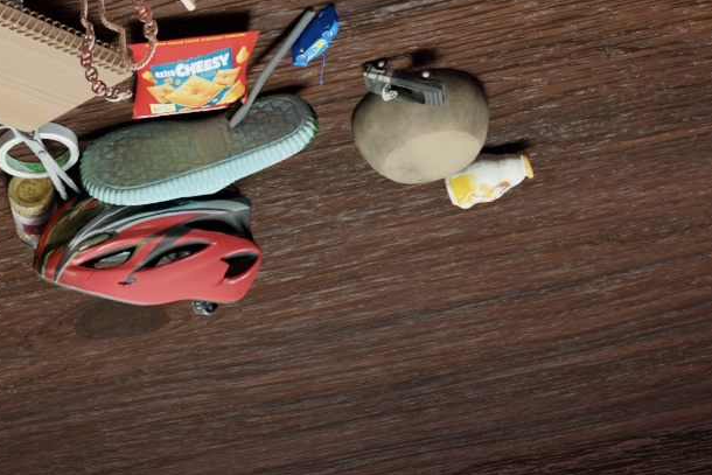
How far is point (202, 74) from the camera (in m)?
1.108
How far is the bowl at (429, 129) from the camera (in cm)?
126.8
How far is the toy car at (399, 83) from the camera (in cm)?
118.4
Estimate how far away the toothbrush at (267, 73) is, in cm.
113.8
